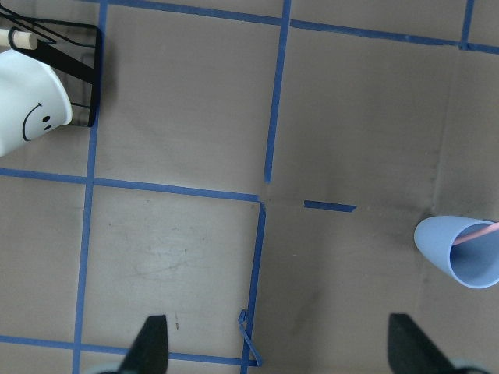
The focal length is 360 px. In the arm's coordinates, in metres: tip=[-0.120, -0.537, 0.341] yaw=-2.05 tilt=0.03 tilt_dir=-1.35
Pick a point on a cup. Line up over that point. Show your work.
Cup: at (461, 251)
Spot straight below the gripper: (254, 209)
Offset right in the image ≈ 0.278 m
Offset up in the image ≈ -0.057 m
Image right, in the arm's axes = (cos(yaw), sin(yaw)) = (cos(-2.05), sin(-2.05)) = (-0.461, -0.887)
Image up, in the arm's axes = (-sin(yaw), cos(yaw)) = (0.887, -0.461)
Move = offset right · image right + offset up · image up = 0.278 · (-0.461, -0.887) + (-0.057) · (0.887, -0.461) = (-0.179, -0.220) m
New position = tip + move = (-0.120, -0.537) + (-0.179, -0.220) = (-0.299, -0.757) m
Distance to move = √((-0.179)² + (-0.220)²) = 0.284 m
Lined up before the move (within 0.02 m)? 0.284 ≥ 0.02, so no
